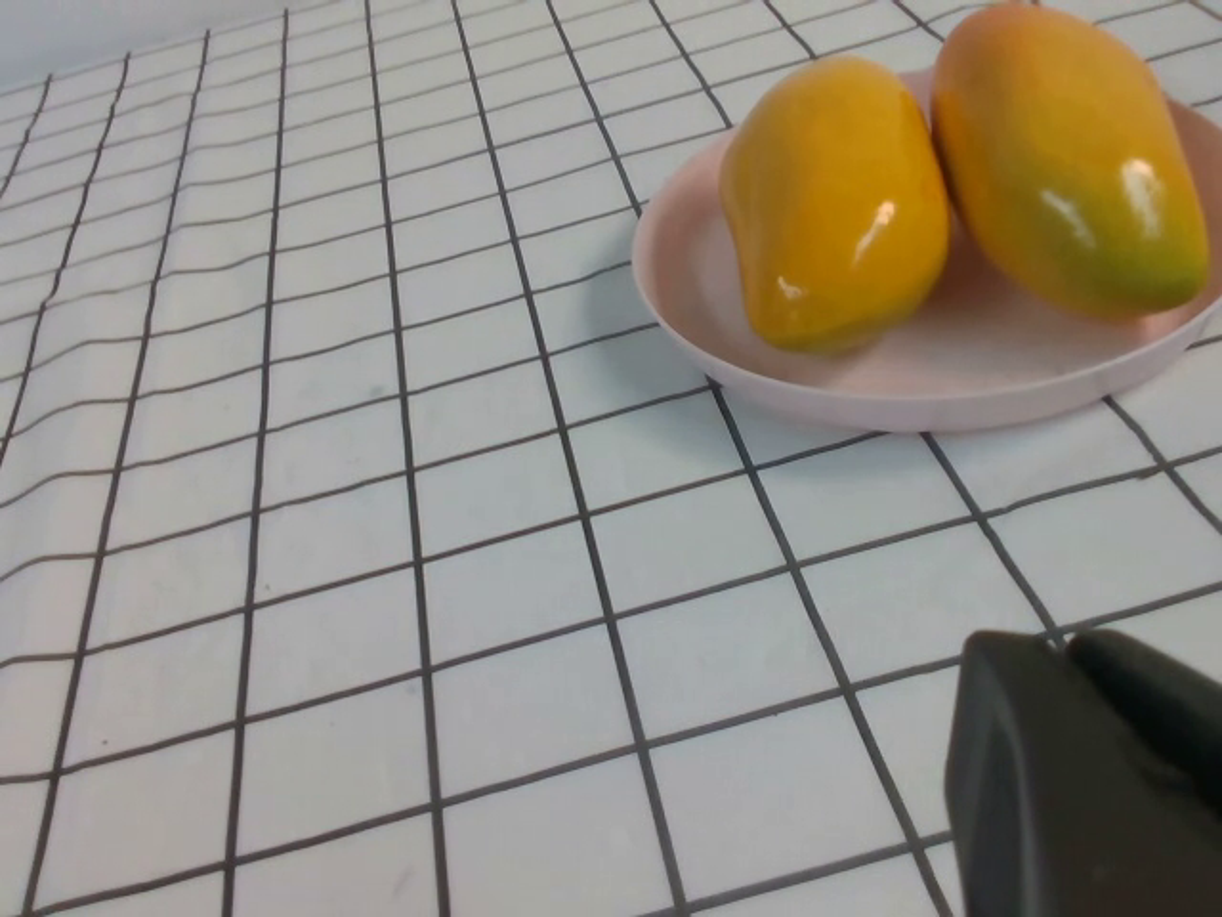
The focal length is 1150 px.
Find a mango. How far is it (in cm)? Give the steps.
Position in the image: (833, 191)
Edges: (731, 228), (941, 180)
Size in the image = sqrt((941 - 731)^2 + (228 - 180)^2) = 215 px
True size ≈ 6.1 cm
Depth = focal length * true size / size in the image = 1150 * 6.1 / 215 = 32.6 cm
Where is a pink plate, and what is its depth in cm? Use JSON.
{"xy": [986, 358], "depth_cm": 33.3}
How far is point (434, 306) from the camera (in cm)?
42.1
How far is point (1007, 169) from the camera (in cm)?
31.0
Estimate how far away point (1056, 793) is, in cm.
8.1
